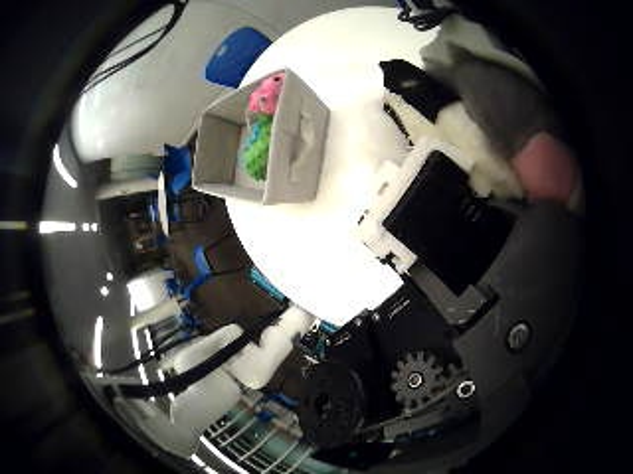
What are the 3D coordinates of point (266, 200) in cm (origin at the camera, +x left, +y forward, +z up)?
(7.1, 21.0, 4.8)

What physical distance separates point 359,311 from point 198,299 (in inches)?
215.68

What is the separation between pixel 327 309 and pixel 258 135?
1.504ft

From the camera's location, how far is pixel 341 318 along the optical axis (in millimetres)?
378

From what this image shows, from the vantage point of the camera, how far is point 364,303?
33.5 cm

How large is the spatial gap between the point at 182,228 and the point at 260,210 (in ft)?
14.770

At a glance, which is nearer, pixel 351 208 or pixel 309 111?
pixel 309 111

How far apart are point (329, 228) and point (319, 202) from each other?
0.065 meters

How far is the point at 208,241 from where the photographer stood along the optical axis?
2490 millimetres

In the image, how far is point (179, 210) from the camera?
222.0cm

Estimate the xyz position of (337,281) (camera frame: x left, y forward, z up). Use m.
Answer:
(-0.057, 0.363, -0.123)

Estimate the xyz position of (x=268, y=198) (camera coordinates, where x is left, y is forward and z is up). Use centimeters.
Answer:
(6.9, 21.1, 5.1)

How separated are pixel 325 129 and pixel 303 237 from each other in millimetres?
269

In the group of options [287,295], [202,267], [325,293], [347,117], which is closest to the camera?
[347,117]

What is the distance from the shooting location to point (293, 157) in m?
0.233

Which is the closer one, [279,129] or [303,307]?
[279,129]

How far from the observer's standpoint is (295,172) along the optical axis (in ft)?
0.819

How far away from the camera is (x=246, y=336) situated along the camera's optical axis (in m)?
0.300

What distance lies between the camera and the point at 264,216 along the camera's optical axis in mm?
447

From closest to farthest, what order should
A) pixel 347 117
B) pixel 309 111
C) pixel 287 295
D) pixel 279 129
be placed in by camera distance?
1. pixel 279 129
2. pixel 309 111
3. pixel 347 117
4. pixel 287 295

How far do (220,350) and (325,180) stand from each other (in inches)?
18.78

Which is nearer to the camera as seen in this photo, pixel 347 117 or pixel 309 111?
pixel 309 111

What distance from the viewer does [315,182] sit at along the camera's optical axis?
322mm
